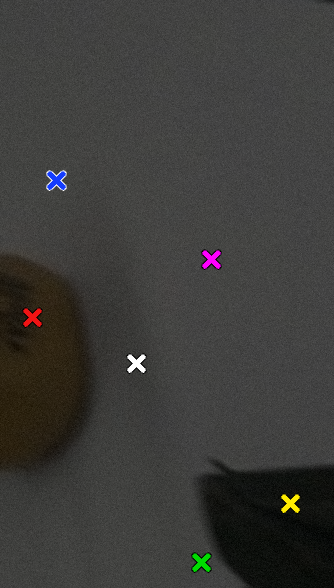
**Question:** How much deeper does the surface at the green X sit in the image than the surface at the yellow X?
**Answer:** roughly 5.3 in

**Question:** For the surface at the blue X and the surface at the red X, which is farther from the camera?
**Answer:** the surface at the blue X

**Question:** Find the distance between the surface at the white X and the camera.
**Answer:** roughly 10.5 in

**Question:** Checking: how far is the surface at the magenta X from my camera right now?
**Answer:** roughly 9.8 in

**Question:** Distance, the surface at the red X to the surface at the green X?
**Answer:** roughly 4.3 in

